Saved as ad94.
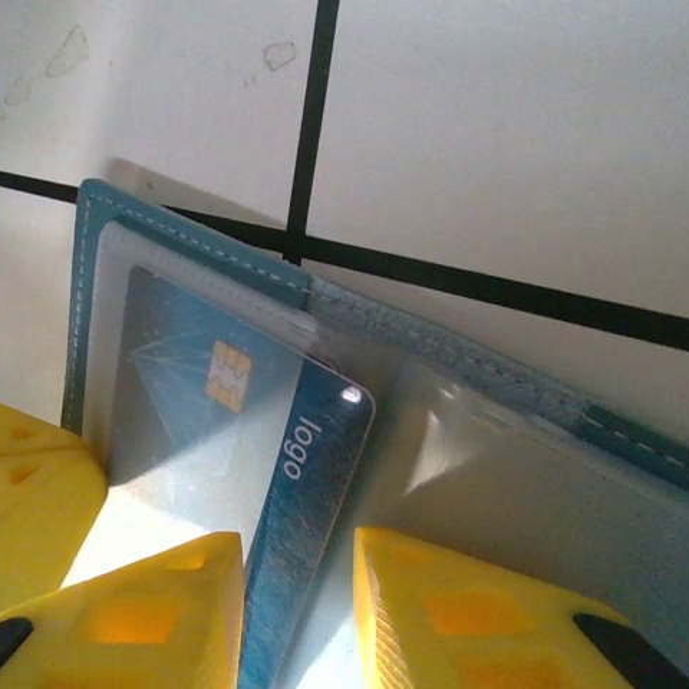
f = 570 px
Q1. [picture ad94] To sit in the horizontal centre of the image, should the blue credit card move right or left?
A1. right

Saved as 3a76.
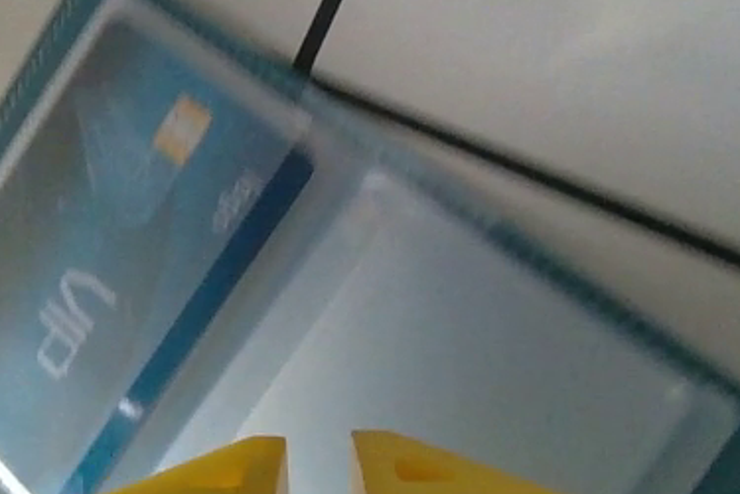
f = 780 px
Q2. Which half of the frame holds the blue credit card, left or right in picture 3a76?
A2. left

